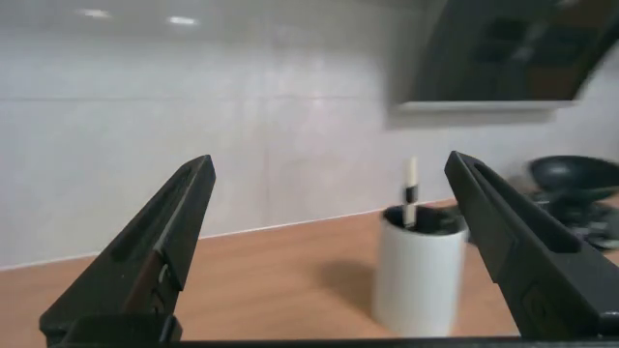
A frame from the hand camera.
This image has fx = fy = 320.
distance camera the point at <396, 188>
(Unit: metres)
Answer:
1.129 m
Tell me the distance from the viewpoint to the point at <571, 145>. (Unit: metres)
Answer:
1.513 m
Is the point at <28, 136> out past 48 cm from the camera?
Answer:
Yes
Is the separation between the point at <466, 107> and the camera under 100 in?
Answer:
Yes
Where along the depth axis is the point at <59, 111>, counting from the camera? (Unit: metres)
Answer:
0.690 m
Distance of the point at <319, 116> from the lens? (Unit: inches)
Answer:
37.1 in
